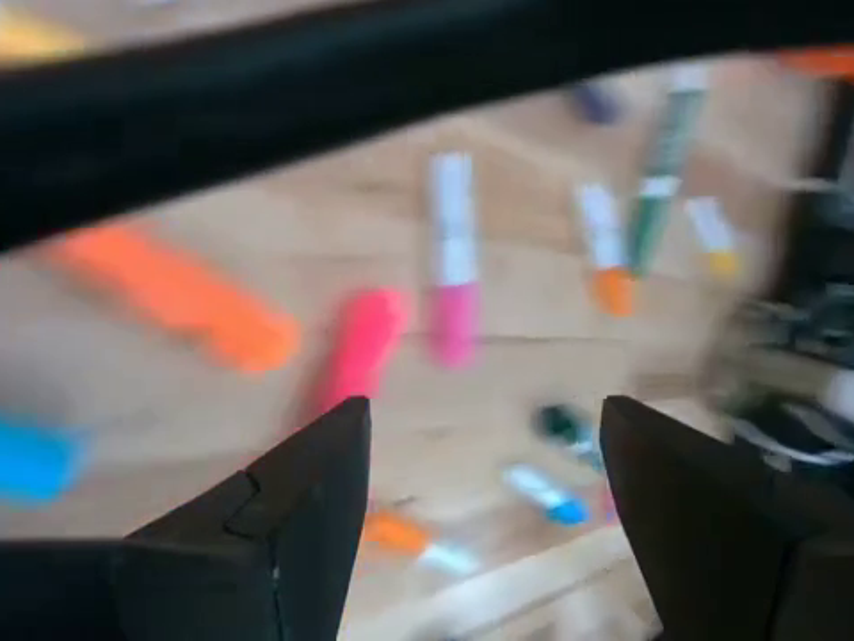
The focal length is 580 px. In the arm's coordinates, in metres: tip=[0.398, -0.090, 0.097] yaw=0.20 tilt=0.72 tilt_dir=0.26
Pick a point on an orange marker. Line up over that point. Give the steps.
Orange marker: at (180, 298)
Where the gripper would land: (271, 319)
Gap right in the image ~ -0.026 m
Gap up in the image ~ 0.012 m
Image right, in the arm's axes = (cos(yaw), sin(yaw)) = (cos(0.20), sin(0.20)) = (0.980, 0.199)
Image up, in the arm's axes = (-sin(yaw), cos(yaw)) = (-0.199, 0.980)
Move = gap right * image right + gap up * image up = -0.026 * (0.980, 0.199) + 0.012 * (-0.199, 0.980) = (-0.028, 0.007) m
Goal = tip + move = (0.398, -0.090) + (-0.028, 0.007) = (0.370, -0.083) m
Distance to move = sqrt((-0.028)**2 + 0.007**2) = 0.029 m
Lined up before the move (within 0.02 m)? 0.029 >= 0.02, so no
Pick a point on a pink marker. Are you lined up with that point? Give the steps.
Pink marker: at (451, 267)
Where the gripper would land: (271, 319)
Gap right in the image ~ 0.079 m
Gap up in the image ~ 0.004 m
Image right, in the arm's axes = (cos(yaw), sin(yaw)) = (cos(0.20), sin(0.20)) = (0.980, 0.199)
Image up, in the arm's axes = (-sin(yaw), cos(yaw)) = (-0.199, 0.980)
Move = gap right * image right + gap up * image up = 0.079 * (0.980, 0.199) + 0.004 * (-0.199, 0.980) = (0.077, 0.020) m
Goal = tip + move = (0.398, -0.090) + (0.077, 0.020) = (0.475, -0.070) m
Distance to move = sqrt(0.077**2 + 0.020**2) = 0.080 m
Lined up (within 0.02 m)? 0.080 >= 0.02, so no
